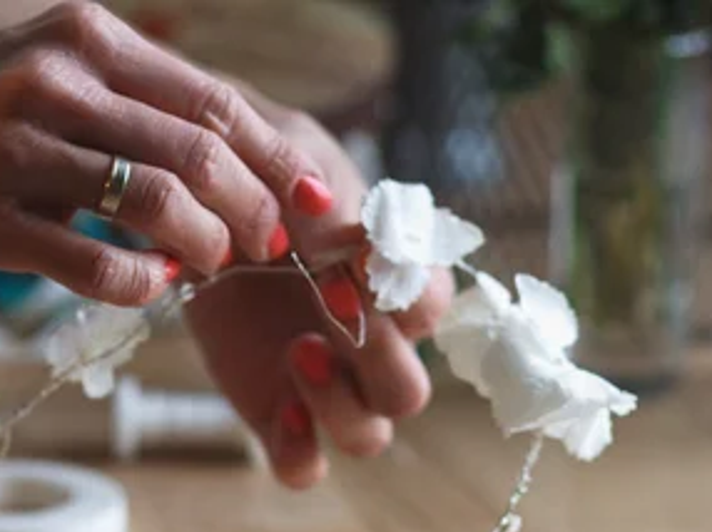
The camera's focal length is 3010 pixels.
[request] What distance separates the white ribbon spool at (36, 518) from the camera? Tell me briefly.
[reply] From the viewpoint of this photo, the white ribbon spool at (36, 518) is 1.46 metres away.
